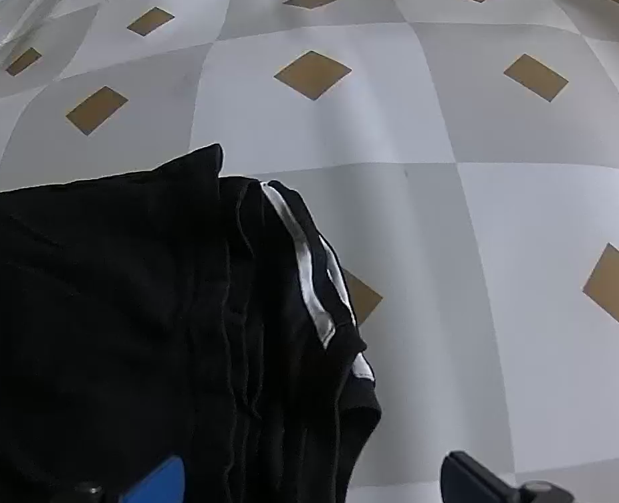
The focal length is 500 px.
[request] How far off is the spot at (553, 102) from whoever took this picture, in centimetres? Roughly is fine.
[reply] About 33 centimetres.
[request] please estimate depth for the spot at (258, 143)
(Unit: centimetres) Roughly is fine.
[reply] It's 32 centimetres away.
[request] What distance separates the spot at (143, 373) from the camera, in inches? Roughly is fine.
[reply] Close to 9 inches.
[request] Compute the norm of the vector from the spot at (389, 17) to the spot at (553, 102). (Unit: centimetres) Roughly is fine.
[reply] 18 centimetres or so.
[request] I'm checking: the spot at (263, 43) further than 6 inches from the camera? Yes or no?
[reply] Yes.
